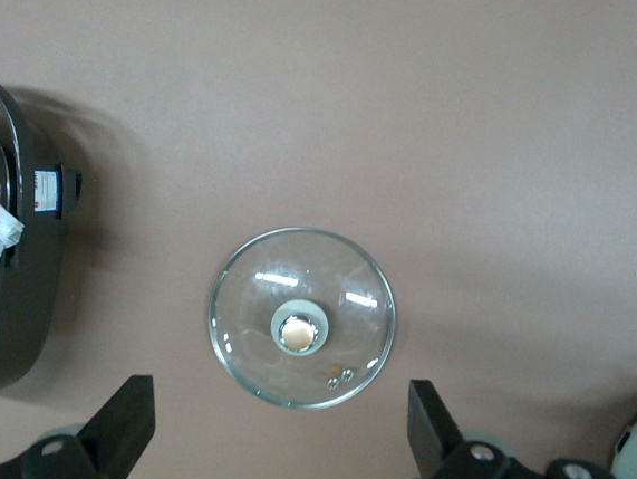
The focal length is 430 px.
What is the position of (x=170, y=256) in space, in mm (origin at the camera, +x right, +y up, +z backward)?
(-195, -22, -563)

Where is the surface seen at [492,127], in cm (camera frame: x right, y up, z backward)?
(21.4, 13.7, -53.3)

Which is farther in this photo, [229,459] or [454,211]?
[229,459]

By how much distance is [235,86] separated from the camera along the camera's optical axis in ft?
1.763

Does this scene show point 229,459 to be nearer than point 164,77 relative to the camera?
No

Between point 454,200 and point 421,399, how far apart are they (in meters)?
0.442

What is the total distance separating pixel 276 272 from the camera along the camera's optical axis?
0.560 metres

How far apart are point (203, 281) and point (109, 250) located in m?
0.132

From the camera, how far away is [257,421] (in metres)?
0.582

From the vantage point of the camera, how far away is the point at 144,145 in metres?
0.548

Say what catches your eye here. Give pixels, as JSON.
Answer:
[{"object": "glass lid", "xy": [302, 318]}]

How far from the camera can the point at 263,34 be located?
530 mm

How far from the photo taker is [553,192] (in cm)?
53.9

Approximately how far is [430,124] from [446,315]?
24.2cm

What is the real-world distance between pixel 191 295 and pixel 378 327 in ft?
0.818

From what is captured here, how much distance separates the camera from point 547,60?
1.718 feet

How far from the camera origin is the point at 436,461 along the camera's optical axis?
4.63 inches

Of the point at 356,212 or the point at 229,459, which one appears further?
the point at 229,459
